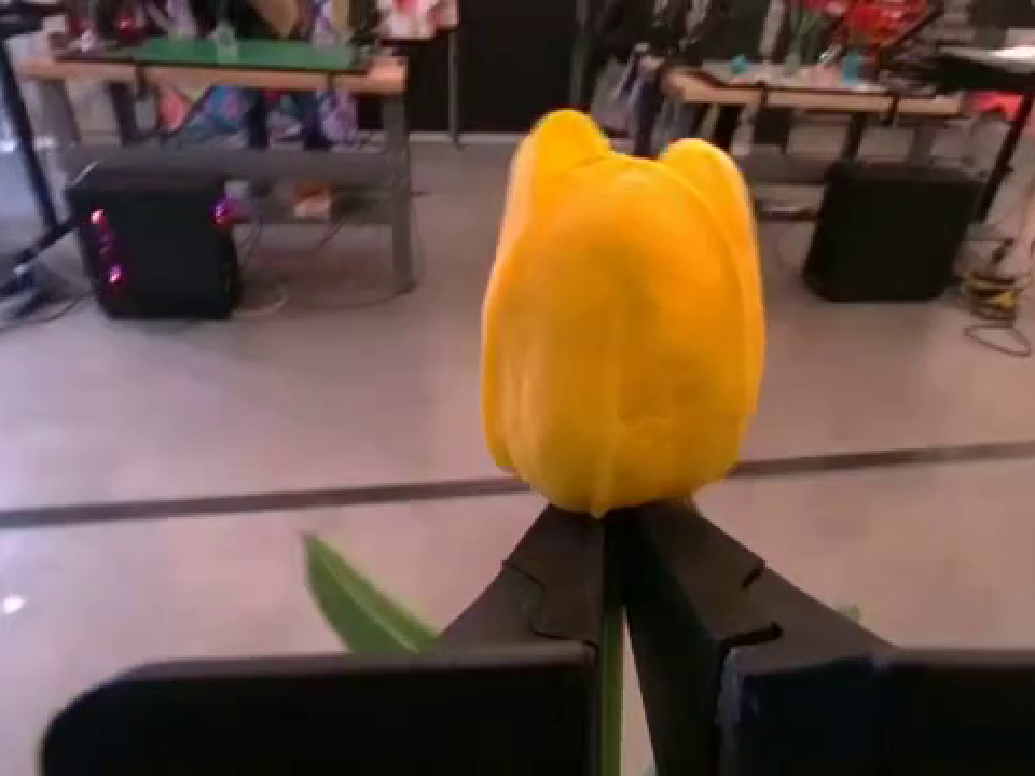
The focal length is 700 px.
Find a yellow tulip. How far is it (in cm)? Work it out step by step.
Pixel: (622, 315)
Edge pixels: (588, 512), (658, 161)
Size in the image = √((658 - 588)² + (512 - 161)²) = 358 px
Physical size ≈ 4.4 cm
Depth = focal length × physical size / size in the image = 700 × 4.4 / 358 = 8.6 cm
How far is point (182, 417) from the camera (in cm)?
216.1
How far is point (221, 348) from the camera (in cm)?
251.7
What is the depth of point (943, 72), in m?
3.276
